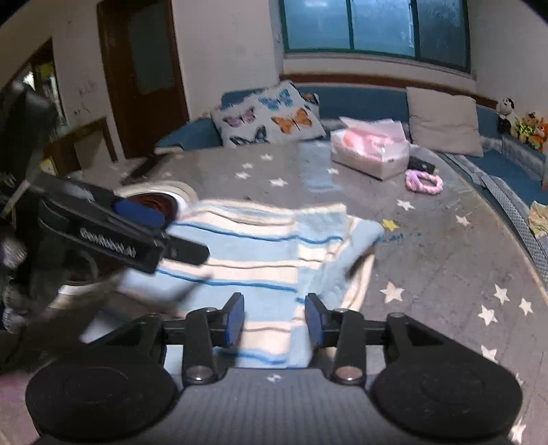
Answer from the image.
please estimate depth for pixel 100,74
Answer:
169.6 cm
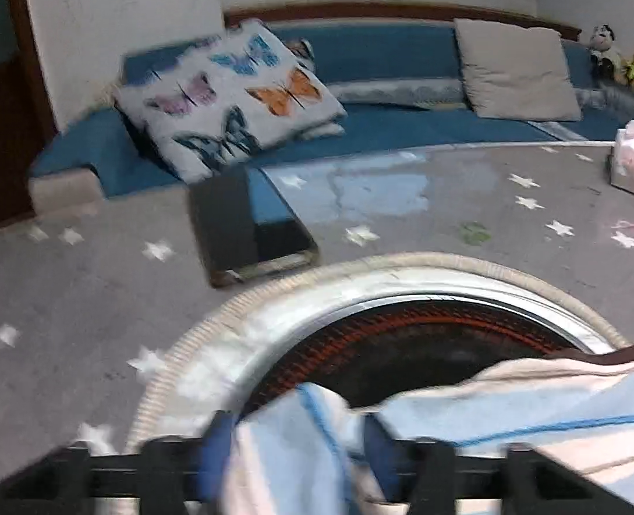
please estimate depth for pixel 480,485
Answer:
8.5 cm
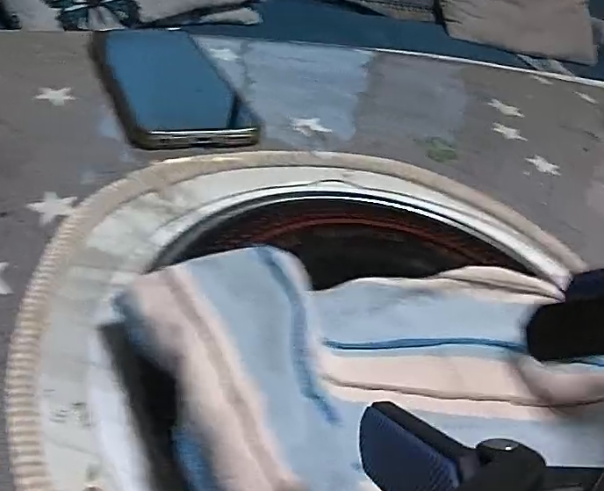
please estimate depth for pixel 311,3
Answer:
172.6 cm
